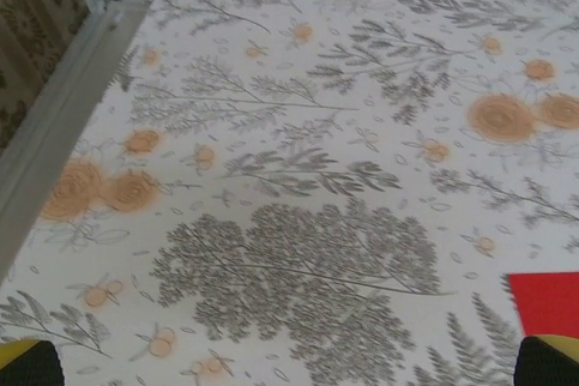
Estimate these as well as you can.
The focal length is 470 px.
How far ahead of your fingertips is the metal rail at x=22, y=187, counting only the way the gripper faces (m)? Round it. -> 0.21 m.
Lateral shift needed to align the end effector with the metal rail at x=22, y=187 (m)? Round it. -> Left 0.17 m.
